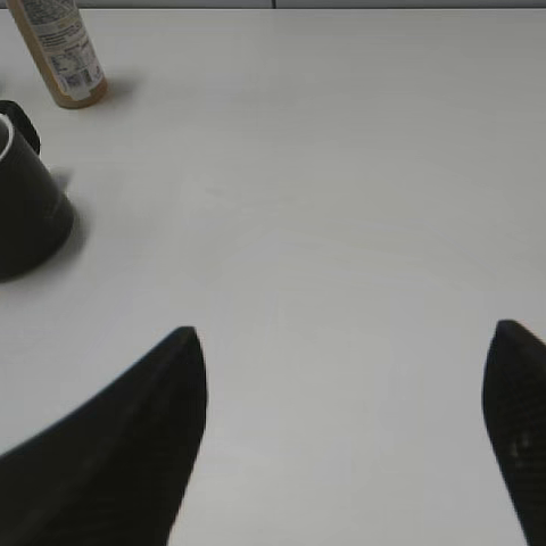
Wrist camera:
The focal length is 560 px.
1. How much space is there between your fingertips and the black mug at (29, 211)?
roughly 33.6 centimeters
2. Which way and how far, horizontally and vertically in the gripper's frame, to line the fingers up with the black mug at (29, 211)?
left by 20.8 centimeters / down by 5.7 centimeters
